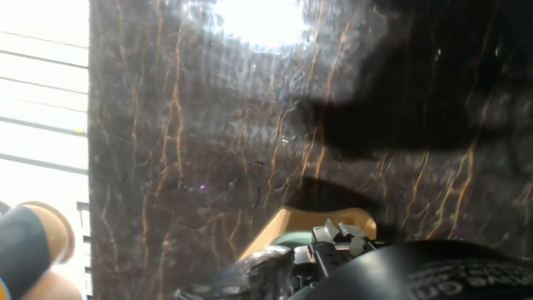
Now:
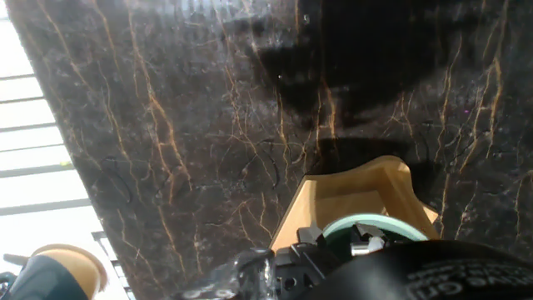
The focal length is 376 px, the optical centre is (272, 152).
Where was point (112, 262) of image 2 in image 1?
[84, 237]
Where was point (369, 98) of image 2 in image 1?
[355, 152]
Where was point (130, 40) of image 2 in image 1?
[174, 43]
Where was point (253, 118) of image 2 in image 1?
[253, 139]
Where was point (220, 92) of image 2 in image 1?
[232, 108]
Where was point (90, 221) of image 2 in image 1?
[79, 191]
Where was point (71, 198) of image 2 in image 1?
[70, 165]
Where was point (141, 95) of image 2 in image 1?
[167, 90]
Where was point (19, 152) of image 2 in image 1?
[46, 107]
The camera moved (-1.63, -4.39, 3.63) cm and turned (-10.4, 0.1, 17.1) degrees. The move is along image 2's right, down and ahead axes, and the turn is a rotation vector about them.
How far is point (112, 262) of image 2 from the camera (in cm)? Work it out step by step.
In image 1: (84, 237)
Lens distortion: small
Corrected for the turn = (84, 237) rotated by (10.4, -0.1, -17.1) degrees = (112, 218)
Disparity in y = 218 - 262 = -44 px
Pixels from centre = 218 - 152 = 66 px
Depth = (focal length * move down - pixels from centre * move ahead) / disparity = (376 * (-4.39) - 66 * 3.63) / (-44) = (-1650.64 - 239.58) / (-44) = -1890.22 / (-44) = 43.0 cm
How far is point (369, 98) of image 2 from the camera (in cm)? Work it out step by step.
In image 1: (355, 152)
Lens distortion: small
Corrected for the turn = (355, 152) rotated by (10.4, -0.1, -17.1) degrees = (342, 59)
Disparity in y = 59 - 98 = -39 px
Pixels from centre = 59 - 152 = -93 px
Depth = (focal length * move down - pixels from centre * move ahead) / disparity = (376 * (-4.39) - (-93) * 3.63) / (-39) = (-1650.64 - (-337.59)) / (-39) = -1313.05 / (-39) = 33.7 cm
